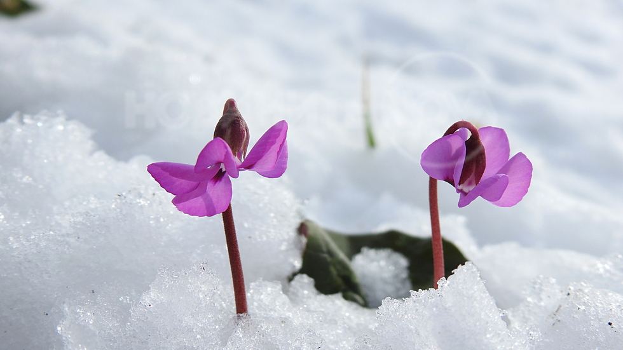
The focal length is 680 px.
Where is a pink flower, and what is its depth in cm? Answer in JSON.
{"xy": [218, 171], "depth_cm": 10.0}
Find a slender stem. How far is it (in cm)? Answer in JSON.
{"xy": [235, 262], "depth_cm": 10.7}
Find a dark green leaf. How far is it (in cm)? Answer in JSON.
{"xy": [344, 248], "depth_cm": 15.3}
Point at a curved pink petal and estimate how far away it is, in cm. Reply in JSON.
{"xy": [178, 176], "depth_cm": 9.7}
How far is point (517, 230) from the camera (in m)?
0.183
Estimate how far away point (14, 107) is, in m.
0.193
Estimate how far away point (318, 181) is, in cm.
19.9
